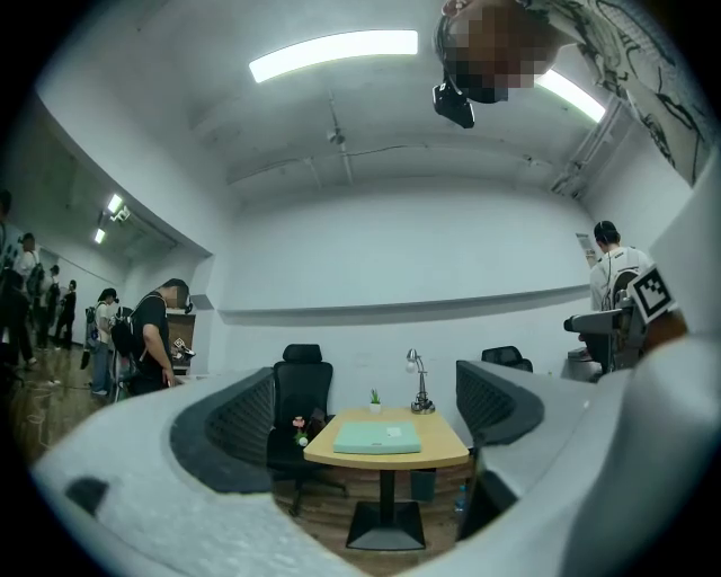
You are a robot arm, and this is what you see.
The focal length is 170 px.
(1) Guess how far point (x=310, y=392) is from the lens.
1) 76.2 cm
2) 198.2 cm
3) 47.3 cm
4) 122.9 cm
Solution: 4
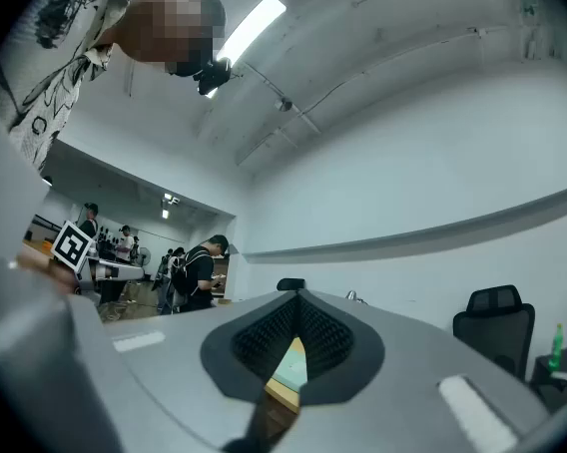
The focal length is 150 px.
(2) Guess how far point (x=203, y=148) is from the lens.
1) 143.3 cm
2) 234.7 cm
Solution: 2
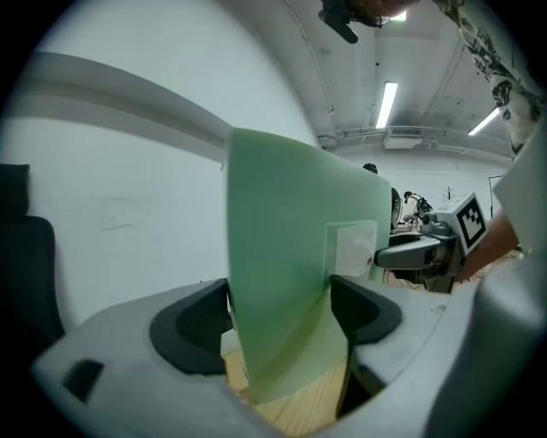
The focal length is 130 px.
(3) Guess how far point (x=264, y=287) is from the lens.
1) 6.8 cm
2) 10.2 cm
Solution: 1
